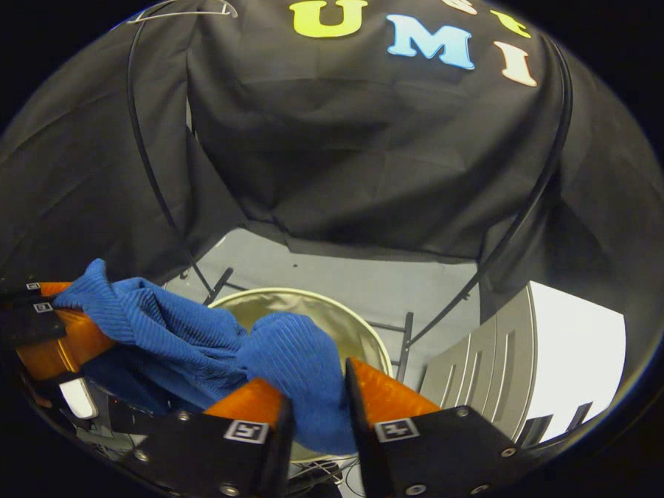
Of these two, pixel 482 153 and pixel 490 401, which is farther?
pixel 482 153

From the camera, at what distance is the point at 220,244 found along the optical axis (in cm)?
122.0

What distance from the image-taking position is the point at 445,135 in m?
0.766

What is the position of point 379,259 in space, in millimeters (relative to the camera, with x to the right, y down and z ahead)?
(248, 60, 1212)

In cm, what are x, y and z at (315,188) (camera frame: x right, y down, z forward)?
(-7.4, -31.5, 105.2)

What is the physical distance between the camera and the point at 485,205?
3.107ft

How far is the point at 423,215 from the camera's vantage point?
3.478ft

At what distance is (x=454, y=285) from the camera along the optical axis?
1112 mm

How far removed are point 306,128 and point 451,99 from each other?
60.5cm

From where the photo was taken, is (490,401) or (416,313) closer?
(490,401)

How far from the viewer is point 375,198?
104.9 cm

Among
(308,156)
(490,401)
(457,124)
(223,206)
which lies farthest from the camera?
(223,206)

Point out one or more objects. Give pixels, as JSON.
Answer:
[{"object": "round laundry hamper", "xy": [331, 321]}]

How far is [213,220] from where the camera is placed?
116.9 cm

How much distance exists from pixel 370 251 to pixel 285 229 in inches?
18.74

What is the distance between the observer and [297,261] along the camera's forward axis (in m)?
1.177

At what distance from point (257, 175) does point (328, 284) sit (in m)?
0.673

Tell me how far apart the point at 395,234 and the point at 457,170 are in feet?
1.563
